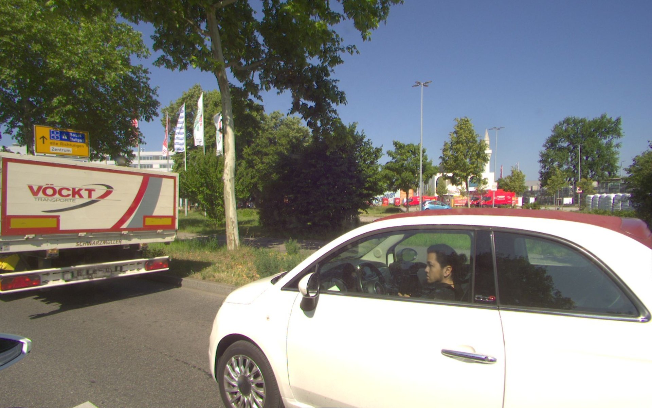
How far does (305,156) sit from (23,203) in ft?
35.5

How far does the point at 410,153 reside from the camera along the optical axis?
118 ft

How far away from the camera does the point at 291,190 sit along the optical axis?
51.6 ft

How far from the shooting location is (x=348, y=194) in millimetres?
15985

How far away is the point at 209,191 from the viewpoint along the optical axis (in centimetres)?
1994

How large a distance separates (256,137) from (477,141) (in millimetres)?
13883

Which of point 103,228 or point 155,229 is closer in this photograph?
point 103,228

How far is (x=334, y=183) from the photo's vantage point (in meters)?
15.1

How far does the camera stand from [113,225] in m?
5.67

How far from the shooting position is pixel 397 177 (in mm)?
34862

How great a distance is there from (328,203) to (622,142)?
97138mm

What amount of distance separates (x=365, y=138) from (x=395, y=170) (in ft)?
67.0

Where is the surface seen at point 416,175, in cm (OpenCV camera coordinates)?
(1016, -379, 3751)

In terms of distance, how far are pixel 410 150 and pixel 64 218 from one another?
34.0 metres

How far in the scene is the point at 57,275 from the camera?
4.86 m

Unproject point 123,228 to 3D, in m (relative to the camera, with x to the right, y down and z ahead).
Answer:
(-3.30, 0.28, 5.42)

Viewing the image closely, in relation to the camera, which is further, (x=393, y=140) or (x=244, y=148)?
(x=393, y=140)

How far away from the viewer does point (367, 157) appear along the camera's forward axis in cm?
1697

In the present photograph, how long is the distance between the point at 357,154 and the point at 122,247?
1134cm

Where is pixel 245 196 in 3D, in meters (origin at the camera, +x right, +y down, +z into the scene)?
(-5.24, -0.85, 21.51)

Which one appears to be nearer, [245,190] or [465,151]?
[465,151]

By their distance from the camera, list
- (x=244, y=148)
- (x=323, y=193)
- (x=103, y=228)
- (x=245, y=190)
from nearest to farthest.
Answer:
(x=103, y=228), (x=244, y=148), (x=323, y=193), (x=245, y=190)

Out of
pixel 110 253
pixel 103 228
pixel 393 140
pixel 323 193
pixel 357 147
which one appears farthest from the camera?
pixel 393 140
